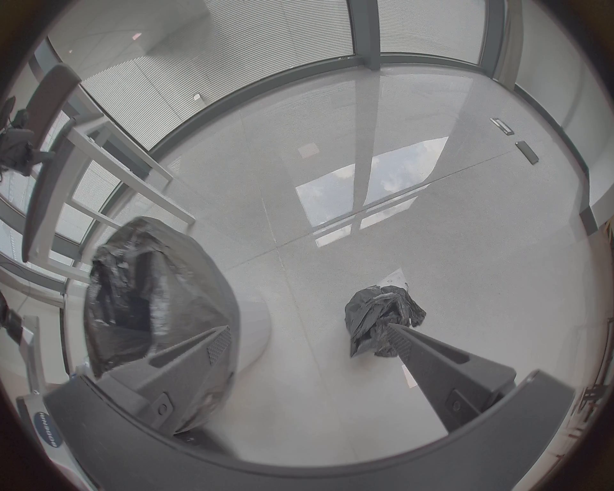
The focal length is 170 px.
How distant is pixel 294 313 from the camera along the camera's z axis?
0.303 m

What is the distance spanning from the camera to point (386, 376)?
0.226 m

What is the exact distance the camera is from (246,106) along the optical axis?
2.187ft

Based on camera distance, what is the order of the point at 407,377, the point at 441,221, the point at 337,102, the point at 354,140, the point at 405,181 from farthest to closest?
the point at 337,102 → the point at 354,140 → the point at 405,181 → the point at 441,221 → the point at 407,377

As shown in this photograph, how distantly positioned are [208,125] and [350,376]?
3.831 ft

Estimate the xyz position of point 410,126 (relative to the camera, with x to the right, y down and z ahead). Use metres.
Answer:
(0.335, -0.384, 0.406)

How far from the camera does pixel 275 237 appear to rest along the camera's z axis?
37.1 cm

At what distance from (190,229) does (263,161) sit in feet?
1.019

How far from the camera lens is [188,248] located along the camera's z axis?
0.159 metres

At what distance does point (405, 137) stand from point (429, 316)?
1.572 feet

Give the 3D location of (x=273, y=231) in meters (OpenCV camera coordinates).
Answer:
(-0.078, -0.034, 0.378)

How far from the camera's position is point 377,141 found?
1.338ft

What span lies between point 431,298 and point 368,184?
0.281 m

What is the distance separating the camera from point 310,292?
312 millimetres

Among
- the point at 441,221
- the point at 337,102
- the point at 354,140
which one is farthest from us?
the point at 337,102

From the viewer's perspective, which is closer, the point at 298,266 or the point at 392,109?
the point at 298,266

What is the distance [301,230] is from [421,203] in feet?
0.914

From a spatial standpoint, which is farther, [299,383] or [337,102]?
[337,102]

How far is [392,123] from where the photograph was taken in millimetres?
425

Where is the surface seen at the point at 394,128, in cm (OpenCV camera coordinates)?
(27.5, -36.6, 41.4)

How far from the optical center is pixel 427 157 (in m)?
0.357

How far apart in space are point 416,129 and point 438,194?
26.5 cm

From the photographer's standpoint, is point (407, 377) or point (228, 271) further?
point (228, 271)
